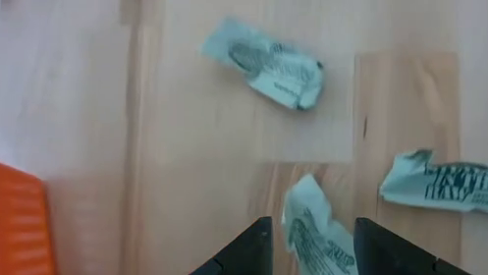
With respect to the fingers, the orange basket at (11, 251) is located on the left.
